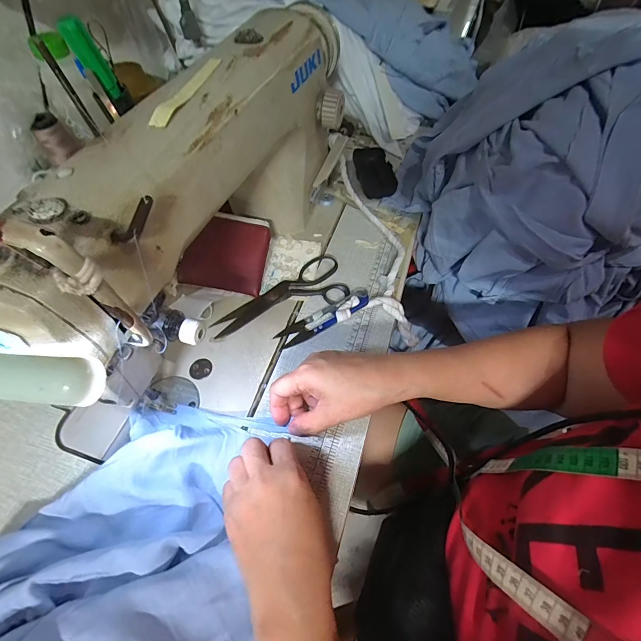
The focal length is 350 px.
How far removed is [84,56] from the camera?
0.370 m

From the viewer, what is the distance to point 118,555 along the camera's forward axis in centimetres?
24.5

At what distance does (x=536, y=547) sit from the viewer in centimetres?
23.4

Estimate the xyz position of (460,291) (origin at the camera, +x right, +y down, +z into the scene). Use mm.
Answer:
(196, -41, 487)

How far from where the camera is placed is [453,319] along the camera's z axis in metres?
0.505

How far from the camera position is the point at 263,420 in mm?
342

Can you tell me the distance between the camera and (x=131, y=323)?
0.659ft

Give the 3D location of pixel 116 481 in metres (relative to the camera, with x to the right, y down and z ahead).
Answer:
(-0.165, 0.130, 0.279)

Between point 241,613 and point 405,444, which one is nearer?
point 241,613

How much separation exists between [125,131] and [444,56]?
0.681 meters

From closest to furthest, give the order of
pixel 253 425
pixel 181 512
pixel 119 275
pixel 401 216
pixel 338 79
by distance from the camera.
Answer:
pixel 119 275, pixel 181 512, pixel 253 425, pixel 401 216, pixel 338 79

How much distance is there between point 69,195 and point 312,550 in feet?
0.884

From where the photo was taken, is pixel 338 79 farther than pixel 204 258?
Yes

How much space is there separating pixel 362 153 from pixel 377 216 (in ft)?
0.474

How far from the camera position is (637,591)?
0.593 ft

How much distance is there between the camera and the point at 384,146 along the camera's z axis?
61.6 cm

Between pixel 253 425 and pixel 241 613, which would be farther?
pixel 253 425

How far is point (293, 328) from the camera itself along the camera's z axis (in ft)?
1.323

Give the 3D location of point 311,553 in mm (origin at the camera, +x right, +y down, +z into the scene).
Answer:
(-6, 157, 233)

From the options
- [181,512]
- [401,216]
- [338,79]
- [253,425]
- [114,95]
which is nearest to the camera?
[181,512]

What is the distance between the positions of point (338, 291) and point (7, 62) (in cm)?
51.8

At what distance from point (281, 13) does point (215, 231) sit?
0.799 feet

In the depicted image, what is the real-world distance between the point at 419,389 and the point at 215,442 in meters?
0.192
